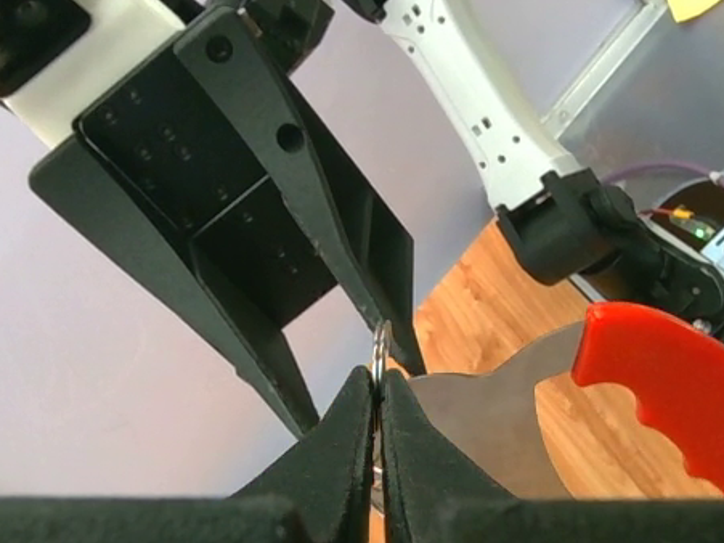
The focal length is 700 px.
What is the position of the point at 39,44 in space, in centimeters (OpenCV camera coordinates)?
(-9.5, -6.7, 20.7)

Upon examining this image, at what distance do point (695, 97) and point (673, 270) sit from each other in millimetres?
211

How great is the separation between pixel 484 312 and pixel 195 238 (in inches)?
21.91

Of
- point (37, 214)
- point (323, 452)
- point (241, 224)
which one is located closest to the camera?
point (323, 452)

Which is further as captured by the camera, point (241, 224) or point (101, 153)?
point (241, 224)

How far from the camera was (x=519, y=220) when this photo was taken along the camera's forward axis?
0.533 metres

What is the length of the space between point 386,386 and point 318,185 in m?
0.090

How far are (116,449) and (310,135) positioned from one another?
82.6 centimetres

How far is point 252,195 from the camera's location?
237 millimetres

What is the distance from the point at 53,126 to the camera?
0.218 meters

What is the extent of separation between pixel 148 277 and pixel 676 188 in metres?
0.544

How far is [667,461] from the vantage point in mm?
497

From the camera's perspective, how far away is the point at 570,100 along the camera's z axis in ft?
2.662

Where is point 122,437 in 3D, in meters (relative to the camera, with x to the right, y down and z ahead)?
(-0.320, 0.223, 0.929)

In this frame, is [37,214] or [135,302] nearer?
[37,214]

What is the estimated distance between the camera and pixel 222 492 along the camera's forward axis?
3.302 ft

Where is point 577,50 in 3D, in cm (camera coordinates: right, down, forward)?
(25.3, -25.9, 81.2)

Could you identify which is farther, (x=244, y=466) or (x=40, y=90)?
(x=244, y=466)

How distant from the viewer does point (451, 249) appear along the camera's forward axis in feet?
2.965

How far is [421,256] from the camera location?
2.951 feet

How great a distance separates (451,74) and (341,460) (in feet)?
1.573

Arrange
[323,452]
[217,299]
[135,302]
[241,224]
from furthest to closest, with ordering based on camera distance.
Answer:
[135,302] → [241,224] → [217,299] → [323,452]

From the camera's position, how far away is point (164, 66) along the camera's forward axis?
21.4cm
